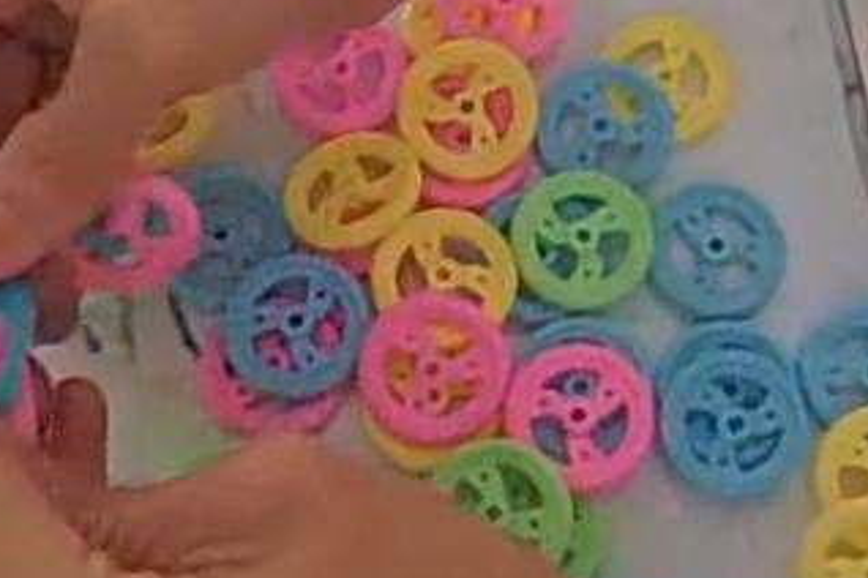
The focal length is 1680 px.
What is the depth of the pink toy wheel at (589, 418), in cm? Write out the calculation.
Endpoints: (502, 418), (655, 418)
Physical span ~ 3.1 cm
Span in the image = 655 - 502 = 153 px
Depth = focal length * physical span / span in the image = 1680 * 3.1 / 153 = 34.0 cm
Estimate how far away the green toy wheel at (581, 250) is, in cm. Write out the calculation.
Endpoints: (509, 240), (654, 240)
Physical span ~ 3.1 cm
Span in the image = 654 - 509 = 145 px
Depth = focal length * physical span / span in the image = 1680 * 3.1 / 145 = 35.9 cm
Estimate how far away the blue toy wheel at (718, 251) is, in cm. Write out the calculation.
Endpoints: (717, 181), (717, 320)
Physical span ~ 3.0 cm
Span in the image = 320 - 181 = 139 px
Depth = focal length * physical span / span in the image = 1680 * 3.0 / 139 = 36.3 cm
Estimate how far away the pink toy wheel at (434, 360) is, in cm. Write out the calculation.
Endpoints: (433, 292), (433, 448)
Physical span ~ 3.2 cm
Span in the image = 448 - 292 = 156 px
Depth = focal length * physical span / span in the image = 1680 * 3.2 / 156 = 34.5 cm
